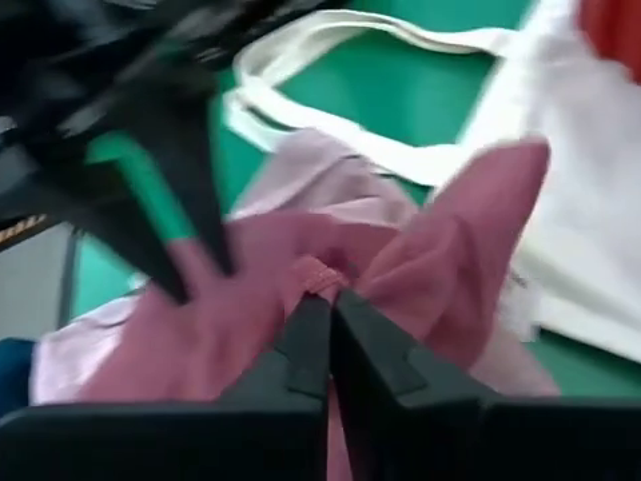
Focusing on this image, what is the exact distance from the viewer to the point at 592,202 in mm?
269

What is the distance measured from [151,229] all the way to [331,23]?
324 millimetres

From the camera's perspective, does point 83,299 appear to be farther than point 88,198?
Yes

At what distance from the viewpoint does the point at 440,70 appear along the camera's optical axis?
363 millimetres

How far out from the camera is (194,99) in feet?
0.50

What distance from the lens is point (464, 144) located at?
31.1 centimetres

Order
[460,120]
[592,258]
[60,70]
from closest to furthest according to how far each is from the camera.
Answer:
[60,70]
[592,258]
[460,120]

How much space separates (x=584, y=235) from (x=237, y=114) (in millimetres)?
303

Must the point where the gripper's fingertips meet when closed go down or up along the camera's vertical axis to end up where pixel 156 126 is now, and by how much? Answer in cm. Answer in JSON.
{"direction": "up", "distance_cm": 6.1}

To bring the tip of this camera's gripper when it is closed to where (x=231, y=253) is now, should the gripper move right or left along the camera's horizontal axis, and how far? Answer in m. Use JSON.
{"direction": "left", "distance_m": 0.037}

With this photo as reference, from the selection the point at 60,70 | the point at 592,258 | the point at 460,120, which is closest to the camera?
the point at 60,70

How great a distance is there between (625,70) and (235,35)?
0.35 metres

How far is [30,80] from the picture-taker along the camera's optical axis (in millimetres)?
144

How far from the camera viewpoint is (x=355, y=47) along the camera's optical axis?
0.41 metres

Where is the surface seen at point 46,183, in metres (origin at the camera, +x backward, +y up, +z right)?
(-0.156, 0.022, -0.105)

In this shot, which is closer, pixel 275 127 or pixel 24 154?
pixel 24 154

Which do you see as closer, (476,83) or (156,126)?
(156,126)

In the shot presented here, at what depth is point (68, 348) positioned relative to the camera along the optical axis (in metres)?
0.24

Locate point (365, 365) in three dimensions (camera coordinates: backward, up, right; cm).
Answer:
(-7.3, -2.1, 0.7)

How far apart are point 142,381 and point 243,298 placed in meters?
0.05

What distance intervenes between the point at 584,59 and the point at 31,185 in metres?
0.35

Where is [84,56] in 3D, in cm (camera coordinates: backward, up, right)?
(-14.3, 6.4, -8.2)

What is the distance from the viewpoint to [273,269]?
17.5 cm

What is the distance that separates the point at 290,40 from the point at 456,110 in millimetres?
190

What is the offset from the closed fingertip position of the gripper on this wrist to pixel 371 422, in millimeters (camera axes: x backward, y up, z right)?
(40, -10, 7)

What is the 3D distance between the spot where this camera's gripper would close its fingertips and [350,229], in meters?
0.08

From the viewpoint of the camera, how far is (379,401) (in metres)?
0.07
